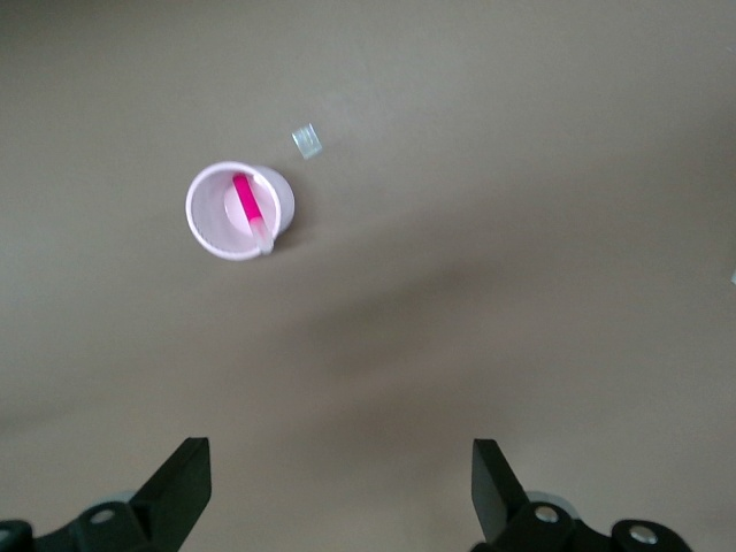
magenta marker (x, y):
<248, 206>
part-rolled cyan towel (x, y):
part-rolled cyan towel not visible
